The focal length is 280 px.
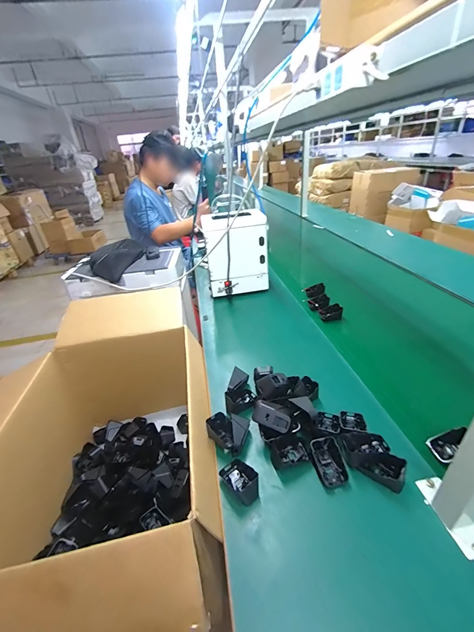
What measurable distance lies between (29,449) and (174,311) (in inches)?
18.26

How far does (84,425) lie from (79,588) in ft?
1.88

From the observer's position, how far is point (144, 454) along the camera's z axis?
2.528 feet

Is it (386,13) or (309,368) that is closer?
(386,13)

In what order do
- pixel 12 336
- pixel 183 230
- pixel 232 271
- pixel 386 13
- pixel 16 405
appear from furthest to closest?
1. pixel 12 336
2. pixel 183 230
3. pixel 232 271
4. pixel 16 405
5. pixel 386 13

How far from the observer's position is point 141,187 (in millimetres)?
1610

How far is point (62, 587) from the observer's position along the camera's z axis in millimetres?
330

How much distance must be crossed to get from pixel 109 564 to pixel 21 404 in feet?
1.28

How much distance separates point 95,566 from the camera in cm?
34.1

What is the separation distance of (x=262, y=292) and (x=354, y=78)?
711 mm

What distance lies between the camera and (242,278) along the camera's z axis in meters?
1.07

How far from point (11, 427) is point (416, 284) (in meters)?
2.85

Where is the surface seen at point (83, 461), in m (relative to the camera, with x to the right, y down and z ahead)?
(-0.403, 0.383, 0.738)

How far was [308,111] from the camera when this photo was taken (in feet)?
6.24

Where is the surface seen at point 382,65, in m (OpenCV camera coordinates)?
(0.227, -0.389, 0.436)

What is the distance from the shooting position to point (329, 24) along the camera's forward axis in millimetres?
510

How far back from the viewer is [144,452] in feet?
2.55

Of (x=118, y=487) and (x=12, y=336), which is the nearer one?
(x=118, y=487)

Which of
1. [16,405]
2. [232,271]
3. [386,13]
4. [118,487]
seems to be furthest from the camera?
[232,271]

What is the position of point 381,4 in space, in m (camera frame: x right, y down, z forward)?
(0.243, -0.524, 0.473)

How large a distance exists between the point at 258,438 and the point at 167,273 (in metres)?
0.72

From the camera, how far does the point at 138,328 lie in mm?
810

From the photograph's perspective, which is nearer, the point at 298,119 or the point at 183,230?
the point at 183,230
